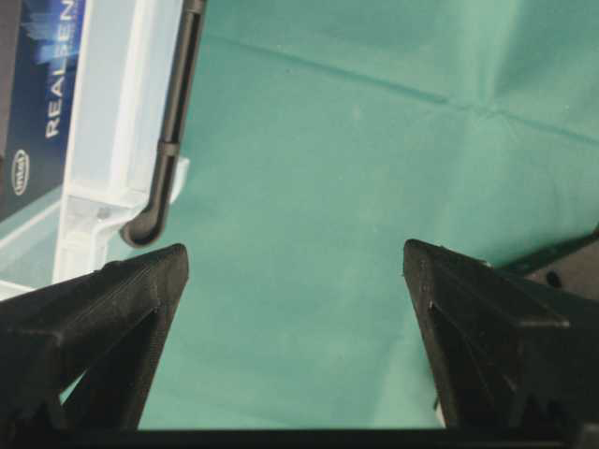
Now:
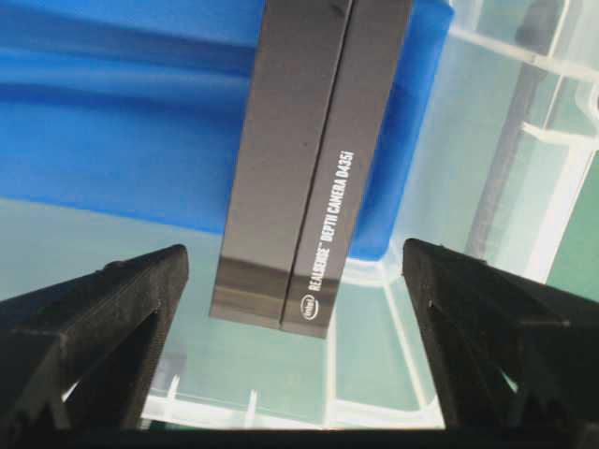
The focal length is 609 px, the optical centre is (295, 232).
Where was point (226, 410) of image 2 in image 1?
out of view
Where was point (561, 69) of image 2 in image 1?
out of view
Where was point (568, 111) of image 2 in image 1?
out of view
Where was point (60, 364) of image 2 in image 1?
on the gripper
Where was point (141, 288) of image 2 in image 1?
on the gripper
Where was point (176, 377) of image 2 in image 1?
out of view
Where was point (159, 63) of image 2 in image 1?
out of view
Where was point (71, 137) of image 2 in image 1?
out of view
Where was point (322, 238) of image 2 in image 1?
out of view
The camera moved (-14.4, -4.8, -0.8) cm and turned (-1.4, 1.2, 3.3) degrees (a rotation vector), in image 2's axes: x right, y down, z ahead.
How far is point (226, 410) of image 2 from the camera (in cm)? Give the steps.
Match in image 1: out of view, so can't triangulate
Depth: about 24.0 cm
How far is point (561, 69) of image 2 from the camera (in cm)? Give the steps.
Match in image 1: out of view, so can't triangulate
Depth: about 18.4 cm
